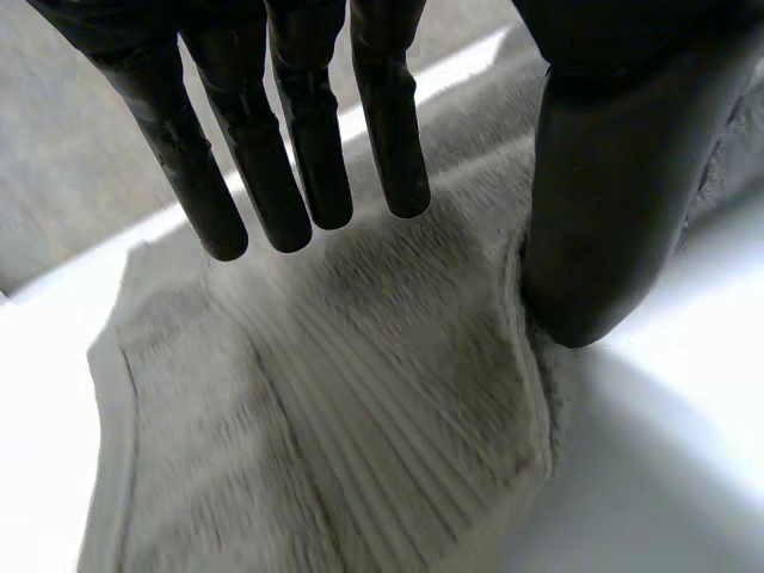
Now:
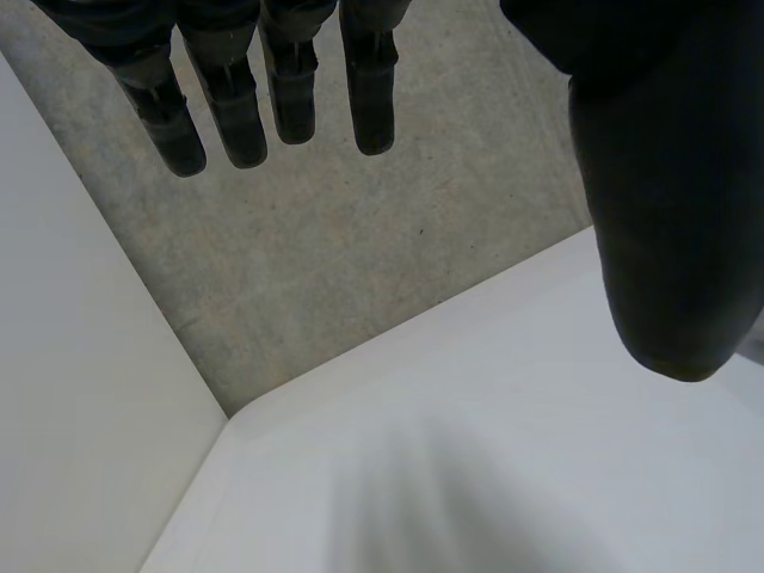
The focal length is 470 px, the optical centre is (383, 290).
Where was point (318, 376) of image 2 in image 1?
[103, 247]
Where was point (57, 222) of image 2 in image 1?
out of view
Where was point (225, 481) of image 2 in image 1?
out of view
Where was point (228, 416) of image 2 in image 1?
[6, 294]
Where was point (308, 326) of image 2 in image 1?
[89, 195]
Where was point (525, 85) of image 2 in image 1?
out of view
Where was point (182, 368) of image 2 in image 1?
out of view
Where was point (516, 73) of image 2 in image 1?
out of view
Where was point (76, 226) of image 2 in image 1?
out of view
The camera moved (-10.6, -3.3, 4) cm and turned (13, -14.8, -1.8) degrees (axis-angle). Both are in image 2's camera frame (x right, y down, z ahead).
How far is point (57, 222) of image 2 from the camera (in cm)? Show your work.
Match in image 1: out of view, so can't triangulate
Depth ≈ 49.8 cm
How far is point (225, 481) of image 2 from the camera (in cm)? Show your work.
Match in image 1: out of view, so can't triangulate
Depth ≈ 45.7 cm
